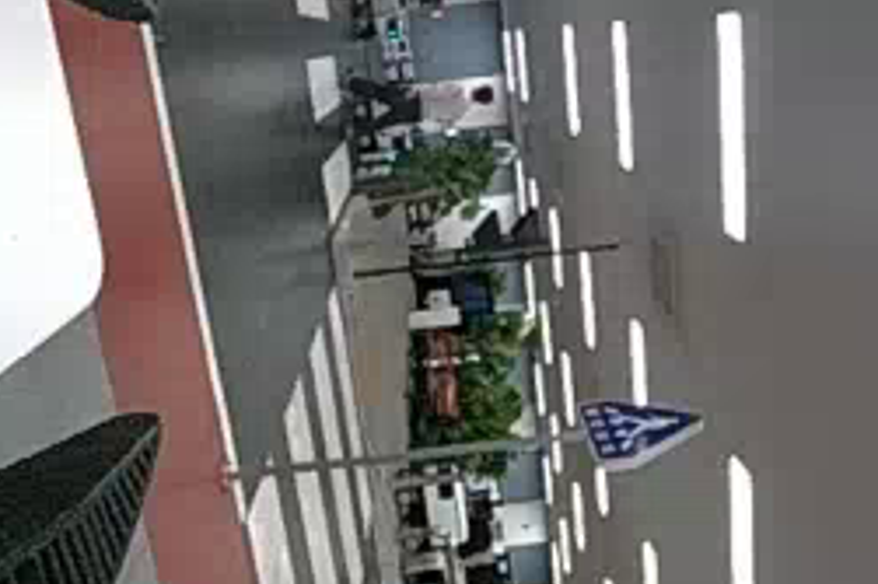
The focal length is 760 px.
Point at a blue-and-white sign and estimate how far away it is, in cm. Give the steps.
Location: (634, 435)
Endpoints: (585, 435), (690, 435)
Apparent size = 690 - 585 = 105 px
Physical size ≈ 42.7 cm
Distance = focal length × physical size / apparent size = 760 × 42.7 / 105 = 309.1 cm
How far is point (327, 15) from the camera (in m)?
8.36
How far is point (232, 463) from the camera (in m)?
3.41
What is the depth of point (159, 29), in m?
3.24
